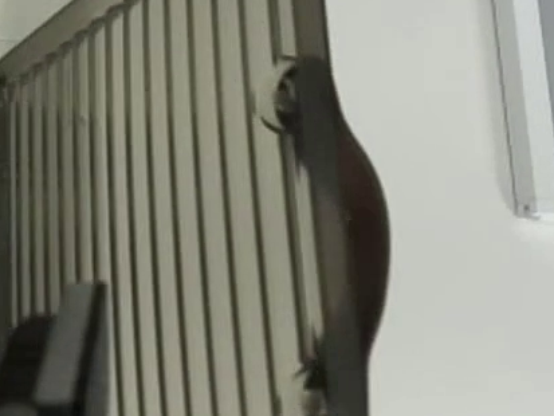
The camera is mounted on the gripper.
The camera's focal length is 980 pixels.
camera to the spot at pixel (69,326) distance pls
Measure in cm.
Answer:
13.8 centimetres.
How far into the scene is the spot at pixel (388,4), counting from the camera? Measure in cm.
Answer:
77.2 centimetres.
what is distance between the spot at pixel (484,169) and the spot at pixel (69,326)
Measure in cm.
Answer:
65.9 centimetres.
From the camera, how far is the spot at pixel (450,412)? Measure in cm.
Answer:
70.4 centimetres.
Estimate depth: the spot at pixel (429,224). Measure in cm.
Answer:
73.4 centimetres.
